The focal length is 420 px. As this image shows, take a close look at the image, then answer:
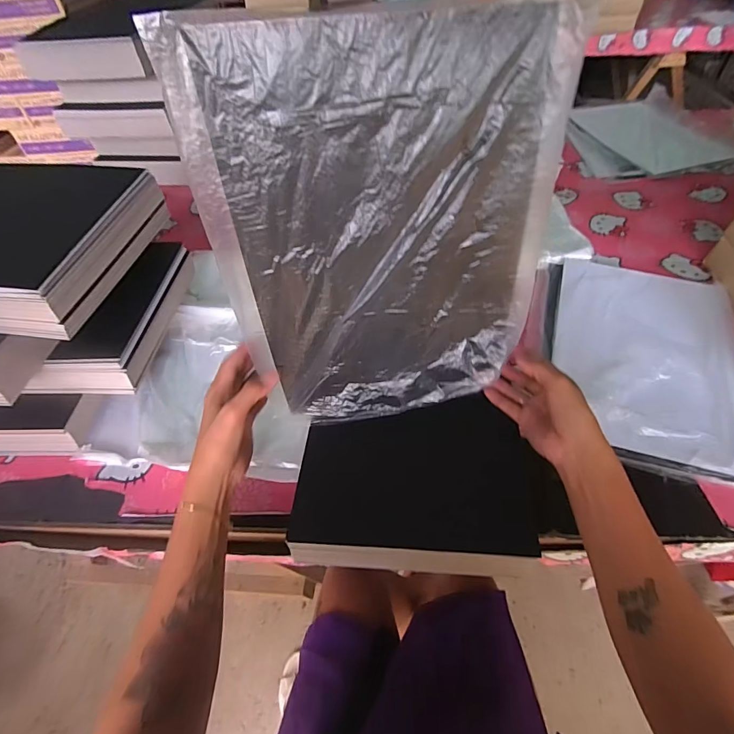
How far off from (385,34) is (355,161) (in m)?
0.08

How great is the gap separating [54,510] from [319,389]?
37.4 centimetres

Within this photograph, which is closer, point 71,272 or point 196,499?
point 196,499

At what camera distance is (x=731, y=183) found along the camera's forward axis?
37.91 inches

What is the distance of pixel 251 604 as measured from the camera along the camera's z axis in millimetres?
1257

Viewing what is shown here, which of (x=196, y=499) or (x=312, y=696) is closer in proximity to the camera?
(x=196, y=499)

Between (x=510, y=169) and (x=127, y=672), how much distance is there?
0.50 meters

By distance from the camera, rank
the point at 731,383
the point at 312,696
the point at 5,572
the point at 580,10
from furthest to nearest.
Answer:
the point at 5,572 → the point at 731,383 → the point at 312,696 → the point at 580,10

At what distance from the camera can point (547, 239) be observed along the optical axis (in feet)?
2.61

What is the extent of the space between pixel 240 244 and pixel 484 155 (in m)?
0.21

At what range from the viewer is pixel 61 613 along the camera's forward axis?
127.1 centimetres

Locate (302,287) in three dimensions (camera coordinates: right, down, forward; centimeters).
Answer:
(-6.0, -7.4, 39.4)

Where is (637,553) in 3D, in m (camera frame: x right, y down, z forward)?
(0.231, 0.159, 0.357)

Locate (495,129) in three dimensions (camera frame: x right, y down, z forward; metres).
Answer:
(0.098, -0.182, 0.321)

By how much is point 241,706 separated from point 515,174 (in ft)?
4.56

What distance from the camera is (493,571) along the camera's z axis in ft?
4.12

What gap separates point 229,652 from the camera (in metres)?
1.19

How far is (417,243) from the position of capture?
37.2 cm

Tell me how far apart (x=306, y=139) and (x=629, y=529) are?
421 mm

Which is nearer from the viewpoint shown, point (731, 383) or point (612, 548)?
point (612, 548)

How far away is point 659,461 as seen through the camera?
522 millimetres

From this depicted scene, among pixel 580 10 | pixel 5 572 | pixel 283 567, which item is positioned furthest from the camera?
pixel 5 572

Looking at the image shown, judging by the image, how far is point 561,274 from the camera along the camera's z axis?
75.5 centimetres
